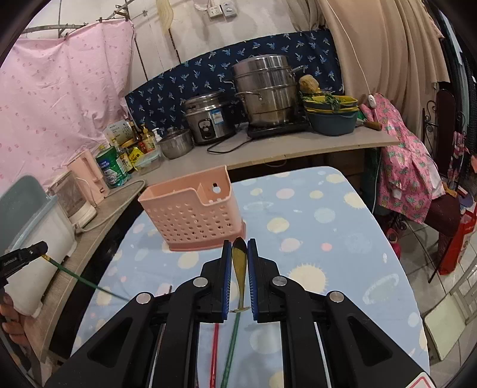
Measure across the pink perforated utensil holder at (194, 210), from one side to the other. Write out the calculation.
True size ≈ 15.7 cm
Opposite edges: (181, 177), (202, 249)
Size in pixels = √((202 - 181)² + (249 - 177)²) = 75 px
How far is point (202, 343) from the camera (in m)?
0.210
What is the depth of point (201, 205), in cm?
32.0
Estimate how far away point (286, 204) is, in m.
0.423
